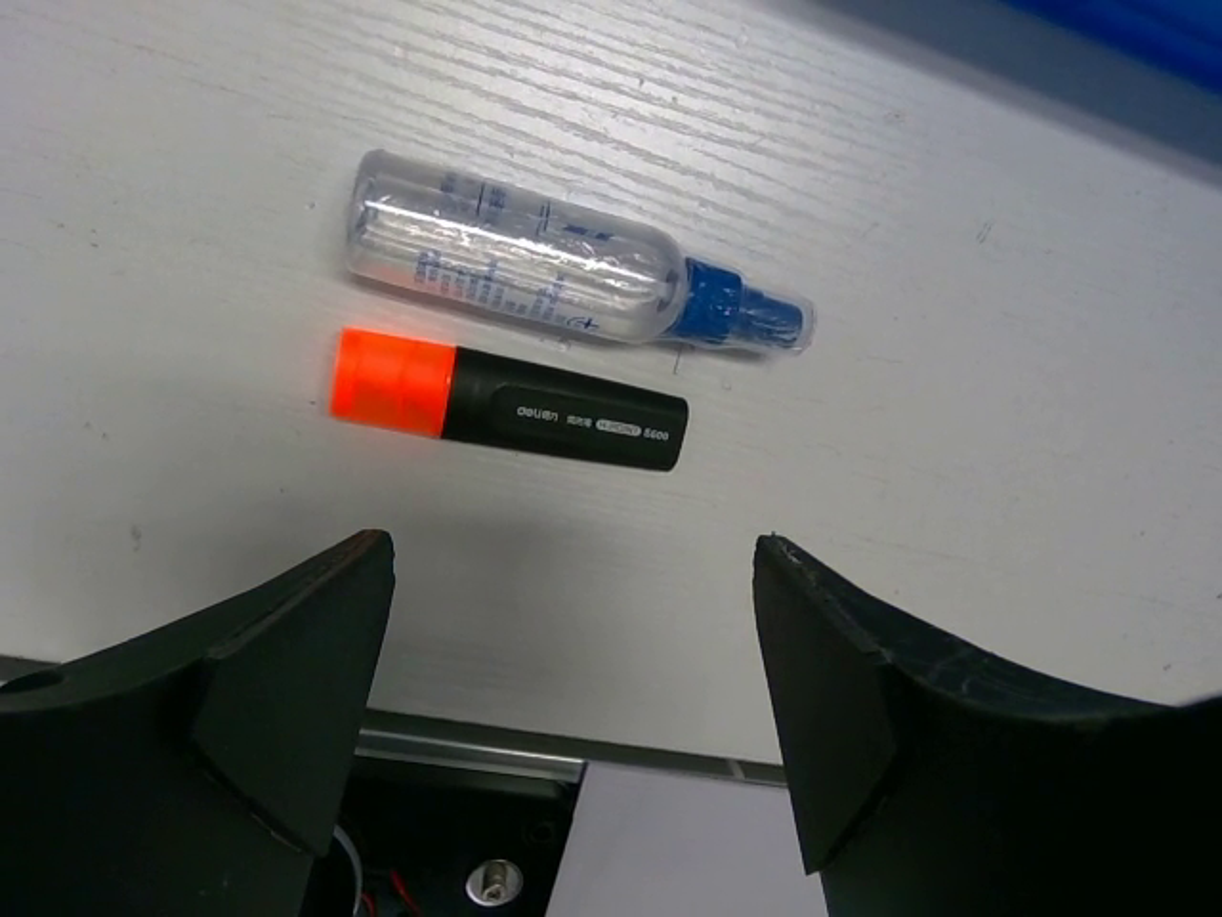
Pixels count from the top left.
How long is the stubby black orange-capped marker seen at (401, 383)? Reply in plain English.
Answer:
Roughly 0.10 m.
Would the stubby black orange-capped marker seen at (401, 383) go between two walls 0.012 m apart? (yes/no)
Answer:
No.
